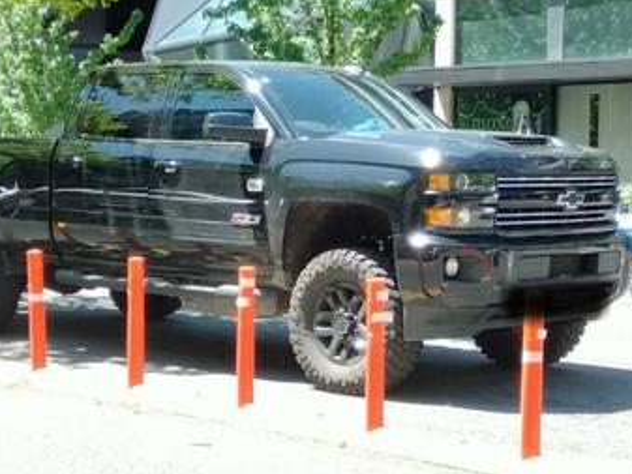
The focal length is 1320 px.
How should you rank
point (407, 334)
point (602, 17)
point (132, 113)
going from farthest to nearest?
point (602, 17) → point (132, 113) → point (407, 334)

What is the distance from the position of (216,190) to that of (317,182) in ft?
3.25

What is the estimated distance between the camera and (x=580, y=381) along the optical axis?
31.0ft

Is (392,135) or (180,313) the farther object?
(180,313)

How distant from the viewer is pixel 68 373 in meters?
9.14

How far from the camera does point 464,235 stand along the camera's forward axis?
7977 millimetres

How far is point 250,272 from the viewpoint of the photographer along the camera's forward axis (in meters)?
8.01

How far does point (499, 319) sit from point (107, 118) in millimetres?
3771

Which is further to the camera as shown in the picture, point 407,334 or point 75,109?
point 75,109

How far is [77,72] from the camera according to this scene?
30.4 metres

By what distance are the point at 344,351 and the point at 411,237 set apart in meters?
1.01

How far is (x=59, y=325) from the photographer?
12.2 metres

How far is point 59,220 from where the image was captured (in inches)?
407

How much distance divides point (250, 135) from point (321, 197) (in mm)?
727

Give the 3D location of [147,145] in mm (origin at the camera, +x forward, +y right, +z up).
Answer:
(9754, -1243, 677)

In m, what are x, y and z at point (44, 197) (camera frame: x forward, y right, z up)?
(10.45, -2.14, 0.31)

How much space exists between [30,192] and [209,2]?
19.8 metres

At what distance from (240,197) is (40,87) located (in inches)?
830

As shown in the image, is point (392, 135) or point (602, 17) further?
point (602, 17)

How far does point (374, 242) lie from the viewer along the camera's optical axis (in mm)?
8656

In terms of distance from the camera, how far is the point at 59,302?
13919 millimetres

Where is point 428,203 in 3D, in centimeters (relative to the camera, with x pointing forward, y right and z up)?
(794, 67, 20)

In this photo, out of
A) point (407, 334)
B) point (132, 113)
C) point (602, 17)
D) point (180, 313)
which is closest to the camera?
point (407, 334)
